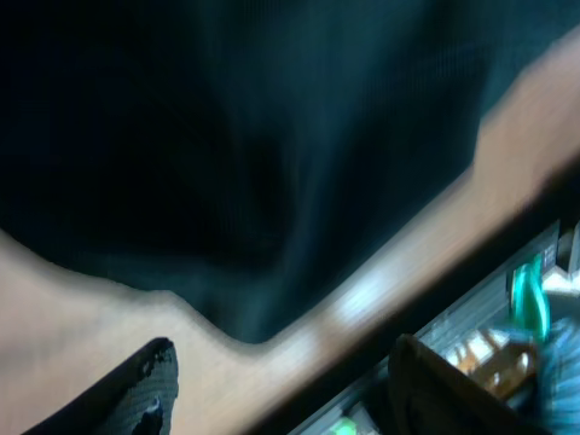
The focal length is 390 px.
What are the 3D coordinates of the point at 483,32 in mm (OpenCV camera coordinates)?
(54, -52, 109)

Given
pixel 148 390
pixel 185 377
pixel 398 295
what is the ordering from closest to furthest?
pixel 148 390 < pixel 185 377 < pixel 398 295

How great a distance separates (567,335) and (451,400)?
1.043m

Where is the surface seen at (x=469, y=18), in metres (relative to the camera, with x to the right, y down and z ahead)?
(0.049, -0.055, 0.108)

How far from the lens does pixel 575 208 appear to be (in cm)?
23.5

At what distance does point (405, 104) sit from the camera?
0.111 metres

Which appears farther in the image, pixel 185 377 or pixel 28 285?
pixel 185 377

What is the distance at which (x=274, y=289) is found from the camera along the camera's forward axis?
120 millimetres

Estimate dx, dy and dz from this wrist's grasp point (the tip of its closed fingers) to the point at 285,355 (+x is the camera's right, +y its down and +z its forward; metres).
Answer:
(0.000, 0.040, 0.115)

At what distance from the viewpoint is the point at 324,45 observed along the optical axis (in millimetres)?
97

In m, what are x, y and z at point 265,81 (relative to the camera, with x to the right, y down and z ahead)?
(-0.006, -0.034, 0.097)

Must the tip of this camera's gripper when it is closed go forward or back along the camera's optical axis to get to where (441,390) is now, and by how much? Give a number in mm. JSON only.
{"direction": "back", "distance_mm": 28}

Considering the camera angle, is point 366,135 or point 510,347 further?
point 510,347

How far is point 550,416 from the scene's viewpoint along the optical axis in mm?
893

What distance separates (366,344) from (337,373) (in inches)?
0.97

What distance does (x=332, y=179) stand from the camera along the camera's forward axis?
11.9 cm

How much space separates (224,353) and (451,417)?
5.41 inches

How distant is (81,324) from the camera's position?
0.137m

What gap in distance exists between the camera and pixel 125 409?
0.215 ft

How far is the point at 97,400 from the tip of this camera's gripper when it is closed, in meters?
0.044

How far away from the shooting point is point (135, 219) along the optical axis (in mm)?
100

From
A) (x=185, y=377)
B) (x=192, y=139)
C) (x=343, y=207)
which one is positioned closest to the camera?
(x=192, y=139)

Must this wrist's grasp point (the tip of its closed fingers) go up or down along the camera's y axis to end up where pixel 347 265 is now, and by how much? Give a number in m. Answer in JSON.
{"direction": "up", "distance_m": 0.019}

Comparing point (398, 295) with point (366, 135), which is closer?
point (366, 135)

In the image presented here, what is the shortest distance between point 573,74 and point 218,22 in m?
0.187

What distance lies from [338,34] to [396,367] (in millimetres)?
82

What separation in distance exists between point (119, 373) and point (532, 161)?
0.753 feet
